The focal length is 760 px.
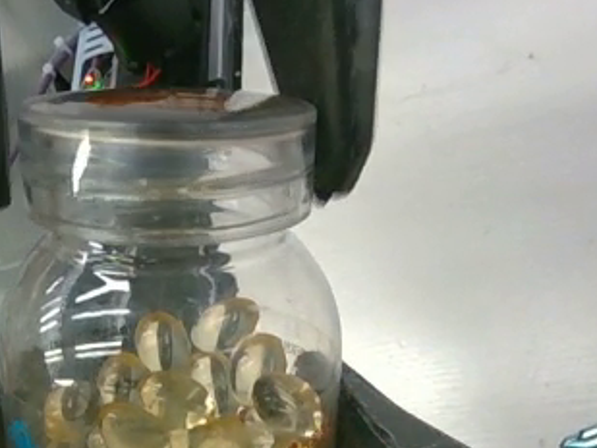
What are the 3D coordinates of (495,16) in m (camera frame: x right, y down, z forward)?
(0.112, -0.120, 0.467)

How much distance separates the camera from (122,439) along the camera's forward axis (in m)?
0.087

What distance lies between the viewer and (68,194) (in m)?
0.084

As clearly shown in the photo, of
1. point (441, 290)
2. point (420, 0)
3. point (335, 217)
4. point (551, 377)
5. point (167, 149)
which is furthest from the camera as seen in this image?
point (420, 0)

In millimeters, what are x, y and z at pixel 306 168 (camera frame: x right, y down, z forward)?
(1, -7, 96)

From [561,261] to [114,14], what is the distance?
0.306 metres

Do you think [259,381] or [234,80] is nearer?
[259,381]

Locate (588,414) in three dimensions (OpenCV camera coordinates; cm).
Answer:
(12.6, 8.4, 34.7)

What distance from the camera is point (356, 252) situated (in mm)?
424

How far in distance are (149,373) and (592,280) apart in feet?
1.073

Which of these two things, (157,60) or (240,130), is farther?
(157,60)

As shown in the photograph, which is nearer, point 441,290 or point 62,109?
point 62,109

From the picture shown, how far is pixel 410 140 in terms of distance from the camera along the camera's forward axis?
44.7 centimetres

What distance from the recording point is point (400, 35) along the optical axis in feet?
1.589

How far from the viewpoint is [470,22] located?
0.471 metres

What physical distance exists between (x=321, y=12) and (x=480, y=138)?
0.343m

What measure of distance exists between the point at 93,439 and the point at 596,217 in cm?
34.6

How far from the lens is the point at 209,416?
0.089 m

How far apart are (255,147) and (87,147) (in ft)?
0.061

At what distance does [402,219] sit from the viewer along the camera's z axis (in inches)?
16.70

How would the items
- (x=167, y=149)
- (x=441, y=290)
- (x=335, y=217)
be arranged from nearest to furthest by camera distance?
(x=167, y=149), (x=441, y=290), (x=335, y=217)

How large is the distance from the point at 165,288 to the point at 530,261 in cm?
32.8

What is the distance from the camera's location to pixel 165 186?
0.269 feet
